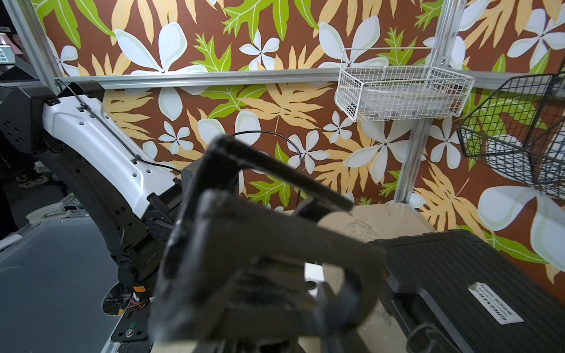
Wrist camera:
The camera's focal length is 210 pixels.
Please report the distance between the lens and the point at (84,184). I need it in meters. Close to 0.335 m.
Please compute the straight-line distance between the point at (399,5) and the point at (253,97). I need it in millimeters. Straight line: 436 mm.
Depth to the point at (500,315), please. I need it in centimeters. 34.3 cm.
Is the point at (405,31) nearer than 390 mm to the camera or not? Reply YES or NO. NO
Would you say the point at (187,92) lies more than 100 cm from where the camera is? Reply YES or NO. NO
